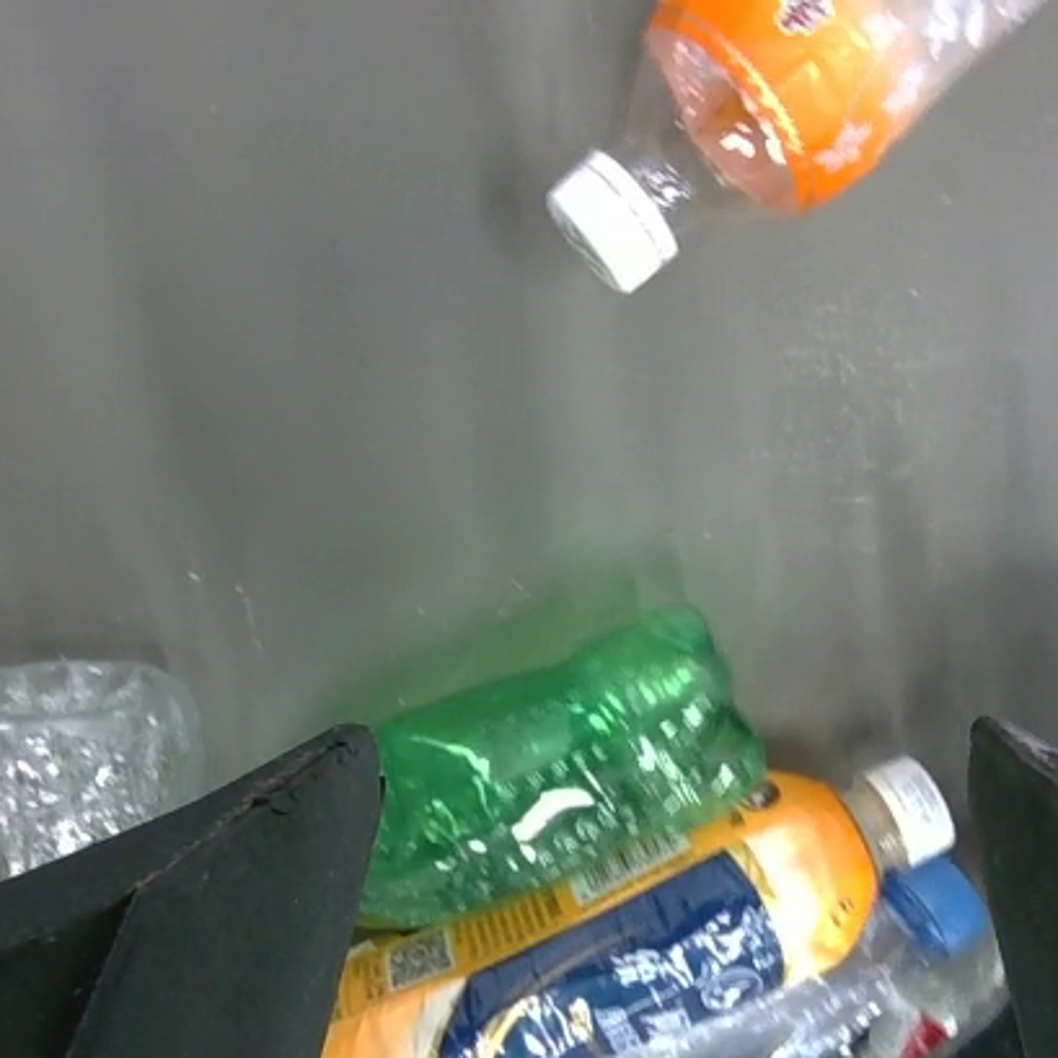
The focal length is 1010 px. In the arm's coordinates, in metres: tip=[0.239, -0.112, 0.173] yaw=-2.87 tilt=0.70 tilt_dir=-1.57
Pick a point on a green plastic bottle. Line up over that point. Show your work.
Green plastic bottle: pixel (521, 777)
Going straight down, the gripper lands at: (558, 578)
Error right in the image: about -0.015 m
Error up in the image: about -0.044 m
Image right, in the arm's axes = (cos(yaw), sin(yaw)) = (cos(-2.87), sin(-2.87)) = (-0.963, -0.268)
Image up, in the arm's axes = (-sin(yaw), cos(yaw)) = (0.268, -0.963)
Move = error right * image right + error up * image up = -0.015 * (-0.963, -0.268) + (-0.044) * (0.268, -0.963) = (0.003, 0.046) m
Goal = tip + move = (0.239, -0.112) + (0.003, 0.046) = (0.242, -0.066) m
Distance to move = sqrt(0.003^2 + 0.046^2) = 0.046 m
Lined up already (within 0.02 m)? 0.046 >= 0.02, so no
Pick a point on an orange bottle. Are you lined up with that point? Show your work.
Orange bottle: pixel (772, 99)
Going straight down, the gripper lands at: (558, 578)
Error right in the image: about 0.044 m
Error up in the image: about 0.116 m
Image right, in the arm's axes = (cos(yaw), sin(yaw)) = (cos(-2.87), sin(-2.87)) = (-0.963, -0.268)
Image up, in the arm's axes = (-sin(yaw), cos(yaw)) = (0.268, -0.963)
Move = error right * image right + error up * image up = 0.044 * (-0.963, -0.268) + 0.116 * (0.268, -0.963) = (-0.011, -0.123) m
Goal = tip + move = (0.239, -0.112) + (-0.011, -0.123) = (0.228, -0.235) m
Distance to move = sqrt((-0.011)^2 + (-0.123)^2) = 0.123 m
Lined up (within 0.02 m)? 0.123 >= 0.02, so no
